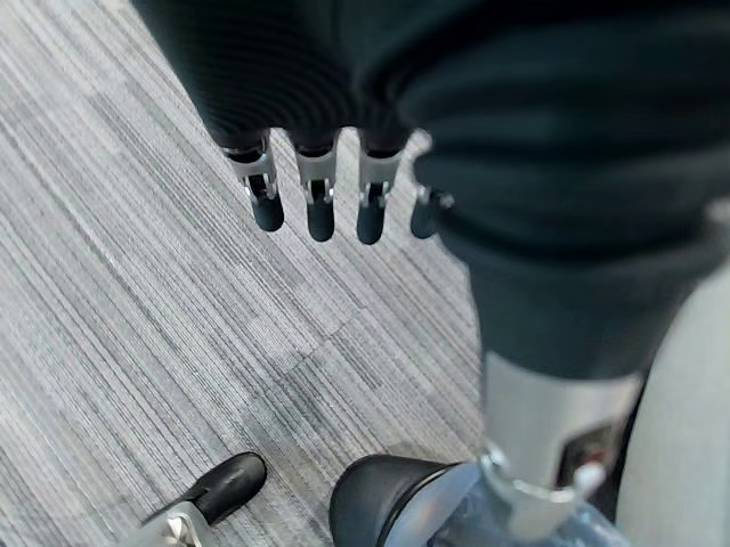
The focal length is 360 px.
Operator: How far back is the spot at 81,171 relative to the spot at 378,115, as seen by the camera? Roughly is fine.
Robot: 20 inches.
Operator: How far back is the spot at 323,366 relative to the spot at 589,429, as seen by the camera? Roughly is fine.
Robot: 20 inches.
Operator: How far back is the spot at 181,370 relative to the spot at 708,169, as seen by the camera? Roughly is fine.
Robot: 20 inches.
